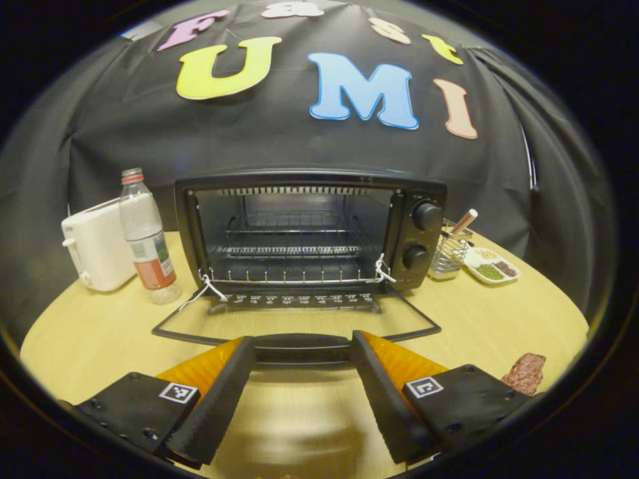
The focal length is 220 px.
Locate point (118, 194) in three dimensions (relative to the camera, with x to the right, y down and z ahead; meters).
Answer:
(-0.651, -0.179, 0.449)

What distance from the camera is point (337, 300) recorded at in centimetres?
31.8

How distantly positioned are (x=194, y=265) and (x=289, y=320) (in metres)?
0.165

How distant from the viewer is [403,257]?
290mm

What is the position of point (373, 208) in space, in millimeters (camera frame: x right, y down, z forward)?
(87, -56, 330)

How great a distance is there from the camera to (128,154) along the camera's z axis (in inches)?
16.12

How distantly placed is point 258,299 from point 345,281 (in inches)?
5.47

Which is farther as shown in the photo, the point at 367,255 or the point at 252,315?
the point at 367,255

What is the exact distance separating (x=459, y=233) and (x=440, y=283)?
117 millimetres

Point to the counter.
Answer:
(88, 339)

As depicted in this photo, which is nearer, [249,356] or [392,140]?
[249,356]

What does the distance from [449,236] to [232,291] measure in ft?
1.256

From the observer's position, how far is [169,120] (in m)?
0.417

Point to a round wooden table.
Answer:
(488,319)

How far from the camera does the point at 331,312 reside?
0.293m

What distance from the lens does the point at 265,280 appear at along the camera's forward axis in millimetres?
307

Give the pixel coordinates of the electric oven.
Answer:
(308, 229)

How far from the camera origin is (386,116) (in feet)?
1.761

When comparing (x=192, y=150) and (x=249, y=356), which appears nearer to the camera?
(x=249, y=356)

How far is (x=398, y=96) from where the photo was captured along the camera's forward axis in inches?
20.24
